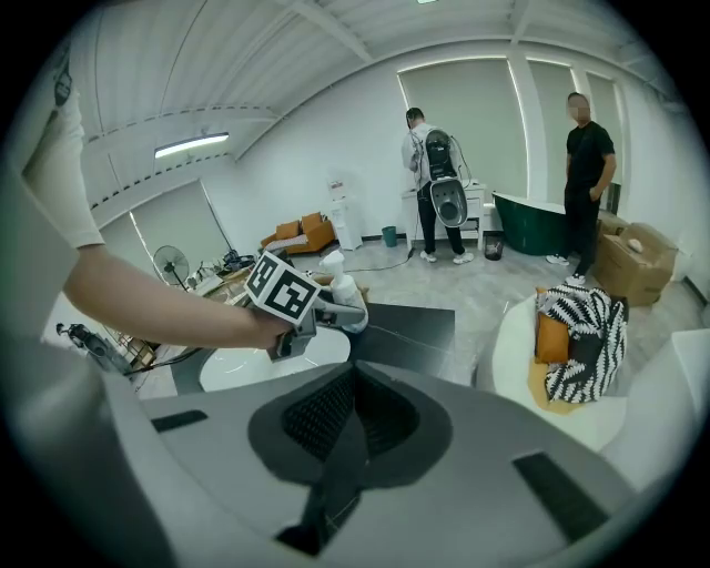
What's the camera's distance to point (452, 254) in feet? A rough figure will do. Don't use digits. Six feet.
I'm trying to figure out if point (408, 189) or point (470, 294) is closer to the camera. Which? Point (470, 294).
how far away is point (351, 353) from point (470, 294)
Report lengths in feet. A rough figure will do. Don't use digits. Five feet.
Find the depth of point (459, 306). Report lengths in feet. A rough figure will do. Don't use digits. Four feet.
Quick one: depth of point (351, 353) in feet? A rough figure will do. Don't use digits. One foot.
